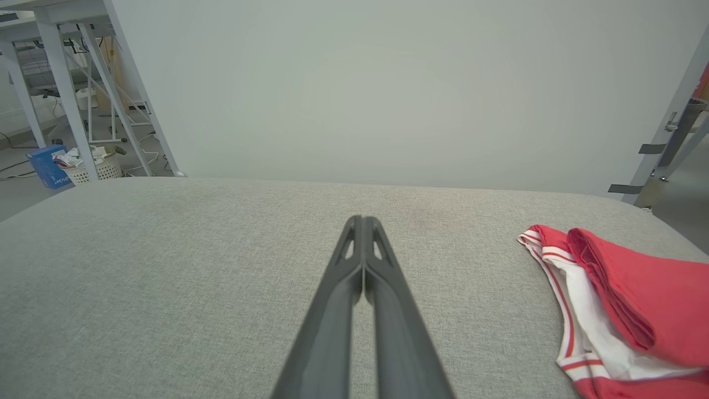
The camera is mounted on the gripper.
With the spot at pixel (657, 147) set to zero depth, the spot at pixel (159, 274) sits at -21.4 cm.
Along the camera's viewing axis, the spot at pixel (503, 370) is 20.0 cm out.
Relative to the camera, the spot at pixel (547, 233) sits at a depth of 29.9 cm.
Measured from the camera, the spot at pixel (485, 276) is 27.5 cm away.
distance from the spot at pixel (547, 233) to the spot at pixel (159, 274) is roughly 43.2 cm
